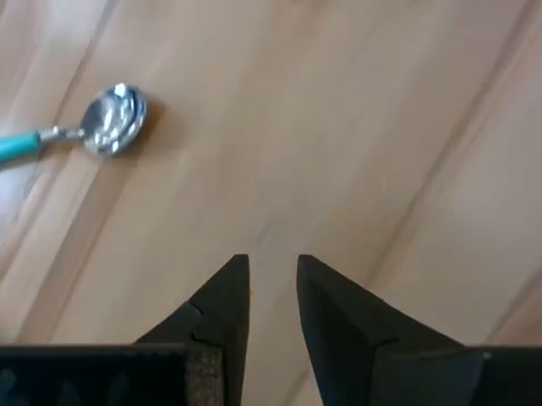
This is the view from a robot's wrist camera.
> distance from camera to the surface at (402, 47)?
approximately 182 mm
> Which is closer: the surface at (453, 314), the surface at (2, 265)?
the surface at (453, 314)
> Is the surface at (64, 193) at a shallower depth than the surface at (400, 115)?
no
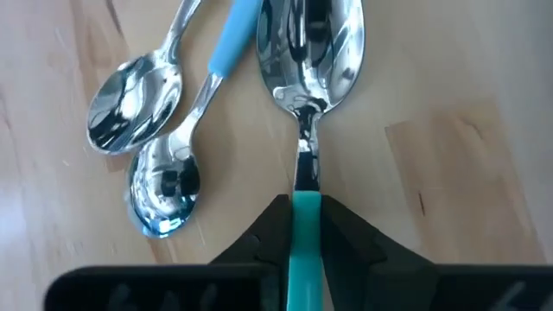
> distance from camera to the surface at (298, 83)?
approximately 91 mm
